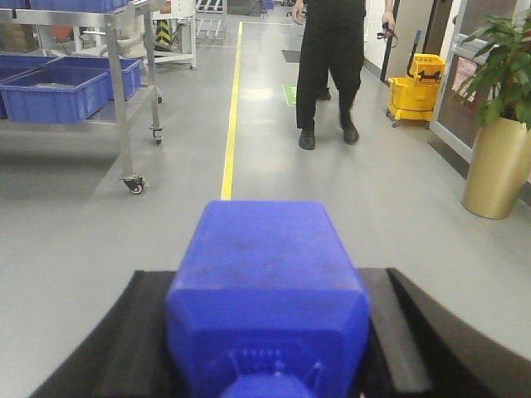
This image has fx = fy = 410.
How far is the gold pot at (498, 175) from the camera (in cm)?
199.7
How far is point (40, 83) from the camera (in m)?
2.074
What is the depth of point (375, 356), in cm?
8.3
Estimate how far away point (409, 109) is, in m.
3.084
